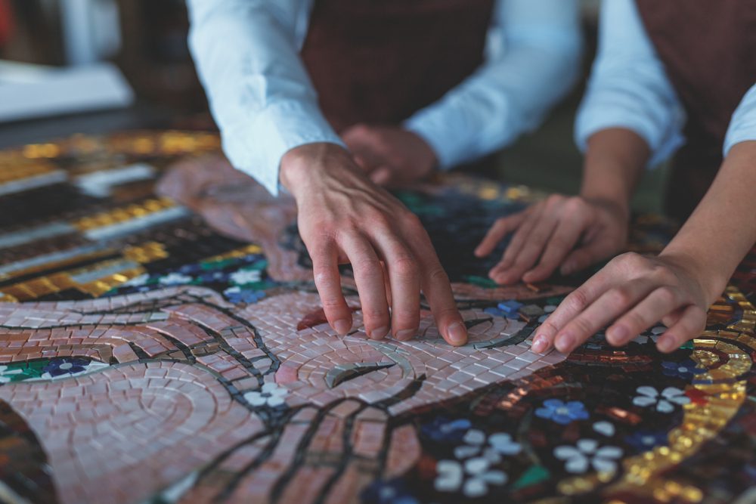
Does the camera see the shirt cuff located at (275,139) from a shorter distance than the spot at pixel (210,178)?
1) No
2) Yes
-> 2
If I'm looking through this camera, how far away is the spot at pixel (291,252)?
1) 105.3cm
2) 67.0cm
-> 1
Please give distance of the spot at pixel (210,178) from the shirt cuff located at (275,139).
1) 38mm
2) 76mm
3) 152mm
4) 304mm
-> 4
